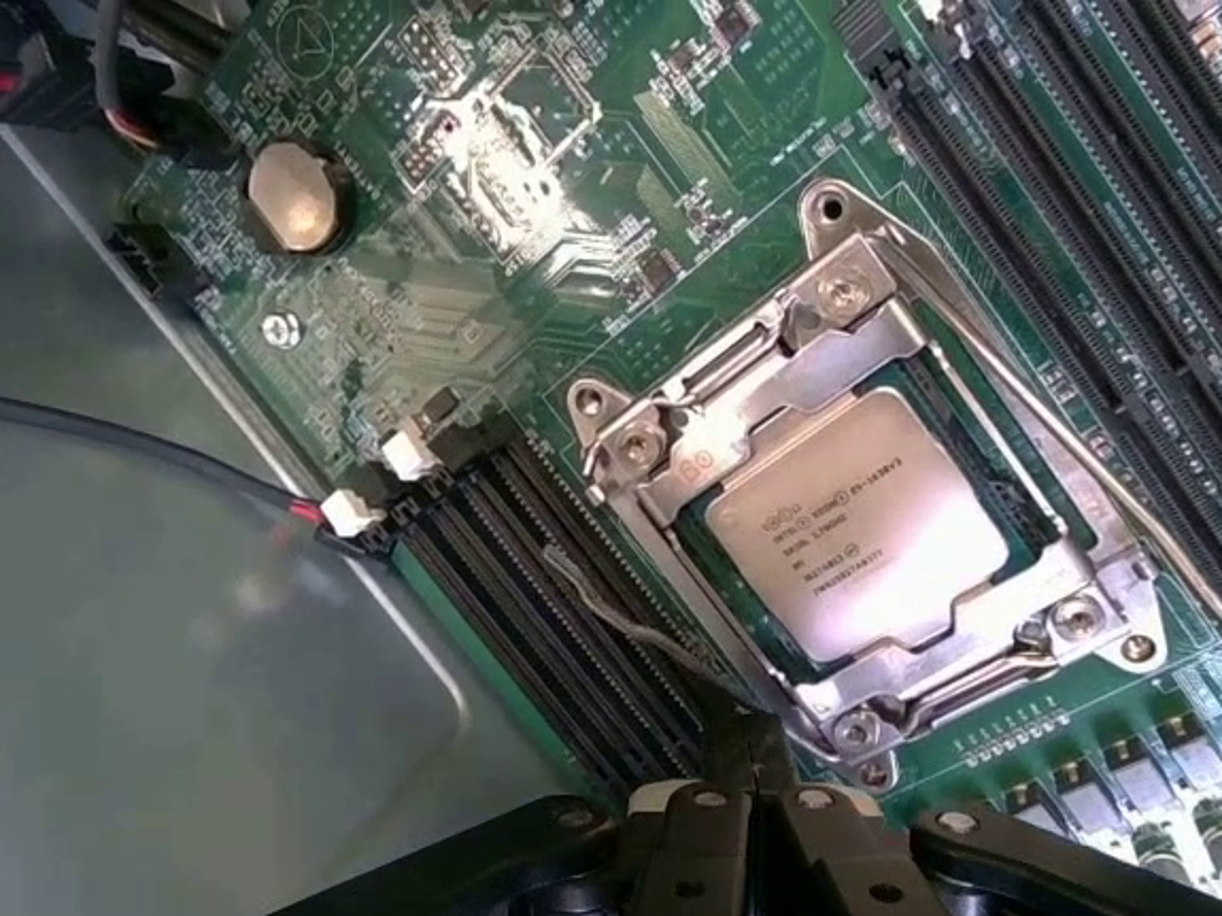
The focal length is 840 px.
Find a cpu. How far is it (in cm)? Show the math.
Pixel: (861, 517)
Opposite edges: (790, 440), (935, 634)
Apparent span = √((935 - 790)² + (634 - 440)²) = 242 px
Actual span ≈ 4.5 cm
Distance = focal length · actual span / apparent span = 840 · 4.5 / 242 = 15.6 cm
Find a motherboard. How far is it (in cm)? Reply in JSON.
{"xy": [534, 188], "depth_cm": 15.4}
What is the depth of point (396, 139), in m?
0.158
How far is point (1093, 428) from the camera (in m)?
0.139
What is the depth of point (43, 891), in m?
0.110
